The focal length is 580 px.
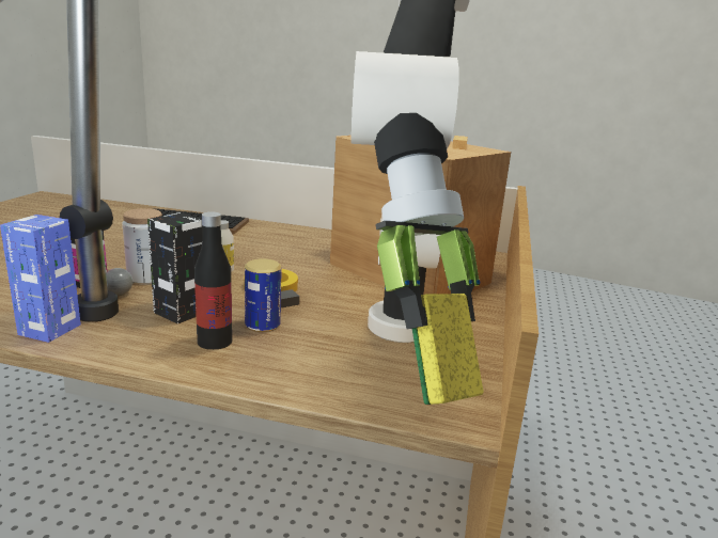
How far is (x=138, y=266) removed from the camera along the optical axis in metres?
1.209

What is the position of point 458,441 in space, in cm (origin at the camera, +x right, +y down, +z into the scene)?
(13.7, 23.6, 79.1)

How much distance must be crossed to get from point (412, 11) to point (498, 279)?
2.683 feet

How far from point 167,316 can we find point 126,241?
0.741ft

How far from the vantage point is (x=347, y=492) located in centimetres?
177.8

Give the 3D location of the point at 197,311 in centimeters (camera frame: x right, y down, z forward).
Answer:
(-27.3, 7.1, 97.3)

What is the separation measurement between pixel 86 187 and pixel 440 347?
72.2 cm

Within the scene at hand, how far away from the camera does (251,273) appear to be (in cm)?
101.8

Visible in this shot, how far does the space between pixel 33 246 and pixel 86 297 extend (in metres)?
0.164

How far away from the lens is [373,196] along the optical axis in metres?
1.271

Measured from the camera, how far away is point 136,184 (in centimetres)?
180.9

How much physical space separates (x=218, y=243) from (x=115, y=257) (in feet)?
1.813

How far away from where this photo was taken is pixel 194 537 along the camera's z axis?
1579 mm

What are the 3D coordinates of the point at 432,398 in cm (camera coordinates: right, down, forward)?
(6.9, 12.2, 54.3)

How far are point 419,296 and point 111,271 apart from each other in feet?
2.656

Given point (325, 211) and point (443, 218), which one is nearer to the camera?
point (443, 218)

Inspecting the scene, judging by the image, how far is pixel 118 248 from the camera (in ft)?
4.702

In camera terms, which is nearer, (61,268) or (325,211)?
(61,268)

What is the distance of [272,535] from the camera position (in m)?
1.603

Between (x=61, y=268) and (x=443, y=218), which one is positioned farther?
(x=61, y=268)

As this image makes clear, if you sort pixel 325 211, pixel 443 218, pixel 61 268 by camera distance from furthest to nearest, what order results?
pixel 325 211, pixel 61 268, pixel 443 218

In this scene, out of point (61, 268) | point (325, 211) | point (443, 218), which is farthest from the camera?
point (325, 211)

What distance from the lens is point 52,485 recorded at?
5.670 feet
